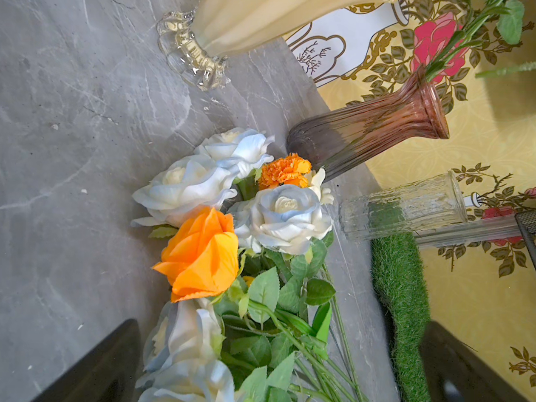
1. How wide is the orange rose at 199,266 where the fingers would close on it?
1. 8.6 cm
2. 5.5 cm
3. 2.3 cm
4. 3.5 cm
2
